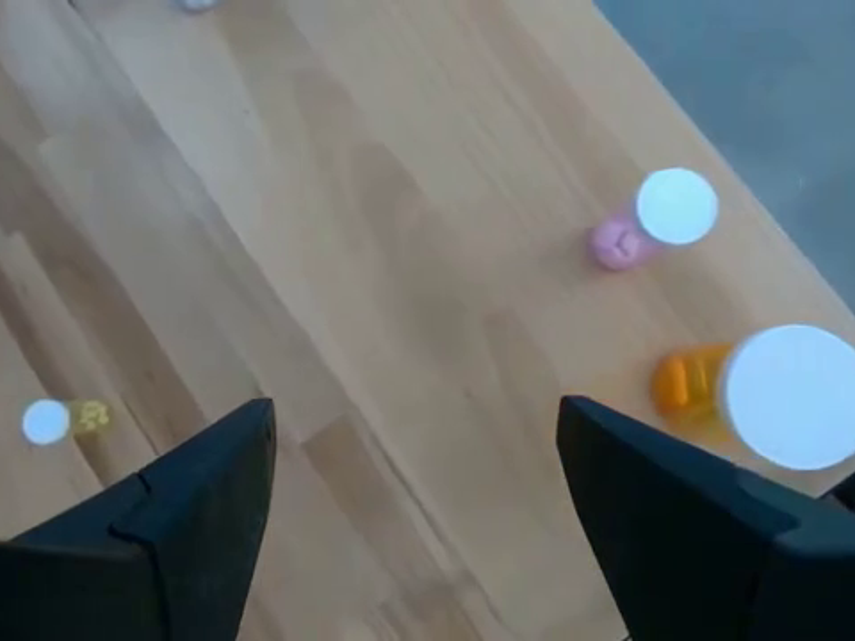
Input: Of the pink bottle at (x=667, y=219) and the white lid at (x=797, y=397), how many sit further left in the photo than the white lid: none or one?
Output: one
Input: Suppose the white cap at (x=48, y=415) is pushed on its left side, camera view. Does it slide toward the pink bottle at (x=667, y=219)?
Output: yes
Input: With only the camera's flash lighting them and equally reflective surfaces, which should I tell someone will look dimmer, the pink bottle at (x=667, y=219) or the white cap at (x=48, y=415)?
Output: the white cap
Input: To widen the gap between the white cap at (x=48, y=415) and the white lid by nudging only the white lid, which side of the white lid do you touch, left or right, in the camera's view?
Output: left
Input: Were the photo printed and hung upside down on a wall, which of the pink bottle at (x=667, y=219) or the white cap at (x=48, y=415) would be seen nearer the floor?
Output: the pink bottle
